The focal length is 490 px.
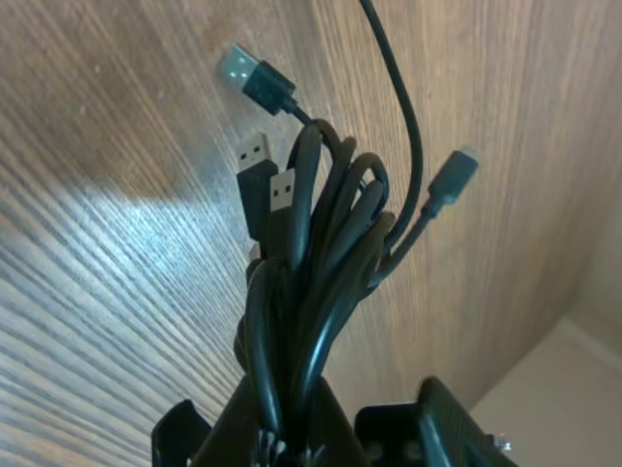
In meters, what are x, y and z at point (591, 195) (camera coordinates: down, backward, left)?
(-0.046, -0.602, -0.337)

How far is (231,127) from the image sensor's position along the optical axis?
213mm

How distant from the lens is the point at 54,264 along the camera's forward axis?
19.6 cm

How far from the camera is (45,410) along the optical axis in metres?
0.238

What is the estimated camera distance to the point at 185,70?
0.185 meters

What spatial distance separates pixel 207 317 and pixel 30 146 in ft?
0.467

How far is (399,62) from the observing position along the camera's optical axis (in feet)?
0.849

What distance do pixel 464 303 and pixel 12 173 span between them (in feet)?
1.537

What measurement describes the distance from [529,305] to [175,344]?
58.9 centimetres

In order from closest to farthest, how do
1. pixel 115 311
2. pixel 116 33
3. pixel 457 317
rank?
1. pixel 116 33
2. pixel 115 311
3. pixel 457 317

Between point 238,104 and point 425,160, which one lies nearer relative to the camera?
point 238,104

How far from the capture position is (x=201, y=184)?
0.221m

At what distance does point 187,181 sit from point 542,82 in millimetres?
289

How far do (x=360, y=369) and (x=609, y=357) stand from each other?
667mm

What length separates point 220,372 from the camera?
0.317 meters

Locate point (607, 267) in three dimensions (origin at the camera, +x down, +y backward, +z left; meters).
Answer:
(0.053, -0.776, -0.459)

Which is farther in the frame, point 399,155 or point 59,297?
point 399,155

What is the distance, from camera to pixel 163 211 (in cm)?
21.6

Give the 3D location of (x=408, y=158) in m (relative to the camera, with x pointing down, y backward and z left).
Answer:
(-0.048, -0.315, -0.062)

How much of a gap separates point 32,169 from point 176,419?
0.101 metres

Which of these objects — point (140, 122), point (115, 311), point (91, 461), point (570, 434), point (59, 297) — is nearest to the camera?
point (140, 122)

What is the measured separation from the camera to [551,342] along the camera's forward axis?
937 mm

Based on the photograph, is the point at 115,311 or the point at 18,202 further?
the point at 115,311
